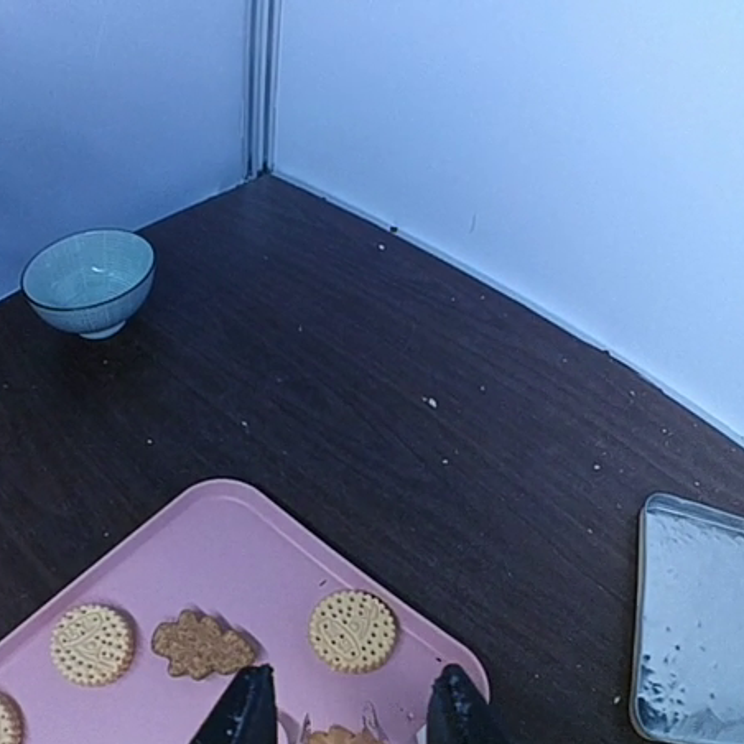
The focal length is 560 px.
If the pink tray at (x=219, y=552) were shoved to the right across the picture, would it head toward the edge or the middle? the middle
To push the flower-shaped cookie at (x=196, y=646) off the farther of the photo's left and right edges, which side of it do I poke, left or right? left
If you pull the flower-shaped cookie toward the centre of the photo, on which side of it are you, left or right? right
